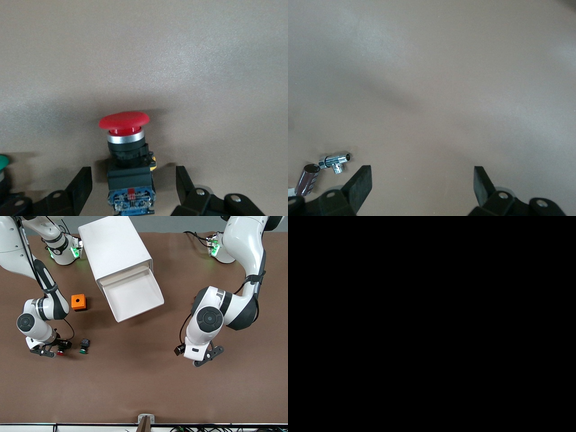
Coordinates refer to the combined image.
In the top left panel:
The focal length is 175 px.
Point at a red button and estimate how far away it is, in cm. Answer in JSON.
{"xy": [124, 120], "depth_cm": 12.9}
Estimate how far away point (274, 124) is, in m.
0.15
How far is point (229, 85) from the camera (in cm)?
15.0
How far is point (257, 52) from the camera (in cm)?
14.7
